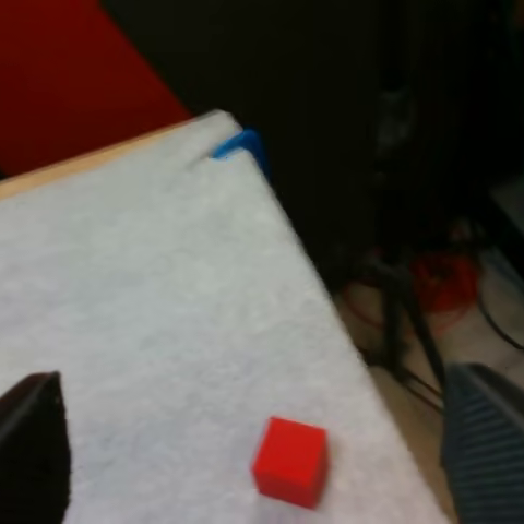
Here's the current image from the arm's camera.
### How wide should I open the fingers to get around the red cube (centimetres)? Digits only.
4.7

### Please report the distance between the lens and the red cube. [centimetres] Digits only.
41.5

